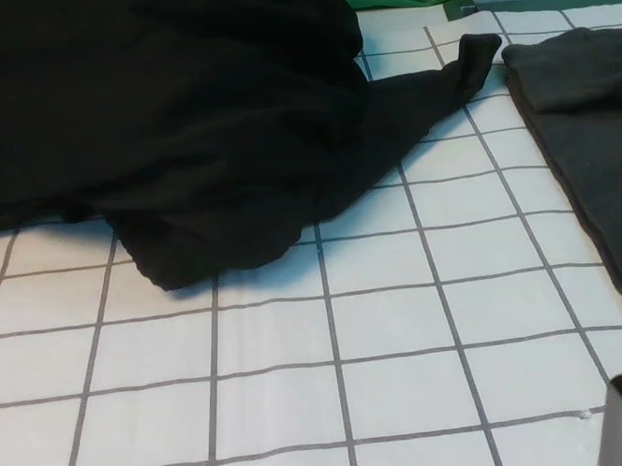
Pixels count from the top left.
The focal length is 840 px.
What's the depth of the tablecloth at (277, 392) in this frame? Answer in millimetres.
318 mm.

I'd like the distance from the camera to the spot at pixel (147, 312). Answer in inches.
14.0 in.

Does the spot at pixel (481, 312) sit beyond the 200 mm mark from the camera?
Yes.

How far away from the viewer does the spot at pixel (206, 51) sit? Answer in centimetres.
33.1 cm.

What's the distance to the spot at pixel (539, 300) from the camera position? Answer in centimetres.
34.4 cm.

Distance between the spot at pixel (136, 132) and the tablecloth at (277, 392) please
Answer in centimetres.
11.0 cm.

